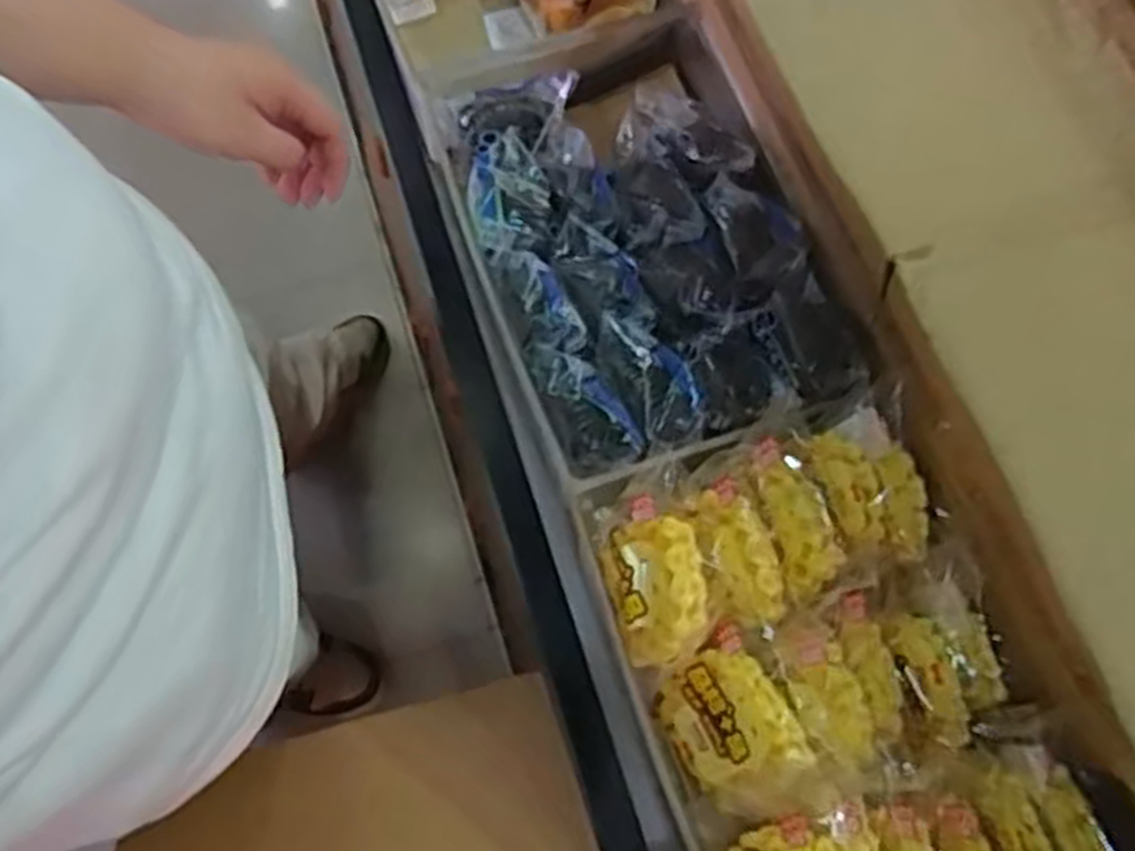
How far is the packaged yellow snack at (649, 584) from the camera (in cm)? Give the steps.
Edge pixels: (637, 498), (686, 661)
True size: about 9.3 cm
Size in pixels = sqrt((686 - 637)^2 + (661 - 498)^2) = 170 px
Focal length: about 980 px
Distance = focal length * true size / size in pixels = 980 * 9.3 / 170 = 53.6 cm
